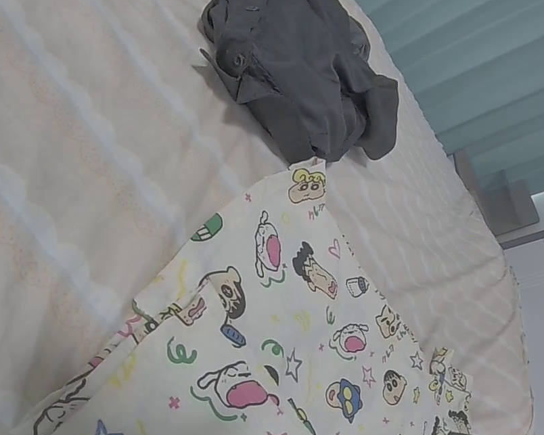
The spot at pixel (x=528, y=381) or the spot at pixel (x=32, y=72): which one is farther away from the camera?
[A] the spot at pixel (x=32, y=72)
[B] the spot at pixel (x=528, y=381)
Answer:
[B] the spot at pixel (x=528, y=381)
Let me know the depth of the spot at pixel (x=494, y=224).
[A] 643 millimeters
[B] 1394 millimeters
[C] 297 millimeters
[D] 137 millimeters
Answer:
[B] 1394 millimeters
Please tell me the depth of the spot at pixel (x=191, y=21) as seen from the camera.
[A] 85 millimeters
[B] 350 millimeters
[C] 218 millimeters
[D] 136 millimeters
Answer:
[B] 350 millimeters
